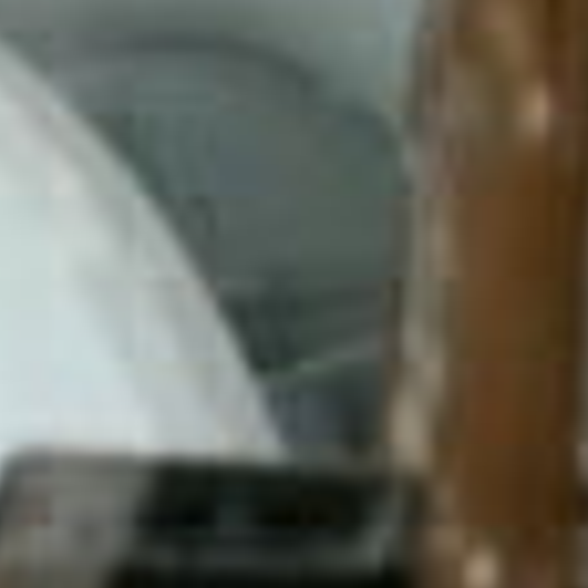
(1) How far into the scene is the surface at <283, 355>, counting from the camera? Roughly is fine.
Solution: 29 cm
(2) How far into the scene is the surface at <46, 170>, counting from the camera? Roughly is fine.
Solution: 25 cm
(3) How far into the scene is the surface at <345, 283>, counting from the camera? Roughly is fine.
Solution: 29 cm
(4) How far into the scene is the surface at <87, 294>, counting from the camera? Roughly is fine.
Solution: 25 cm
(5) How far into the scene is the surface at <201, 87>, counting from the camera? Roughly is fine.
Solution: 33 cm
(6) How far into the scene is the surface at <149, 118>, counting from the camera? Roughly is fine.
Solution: 33 cm
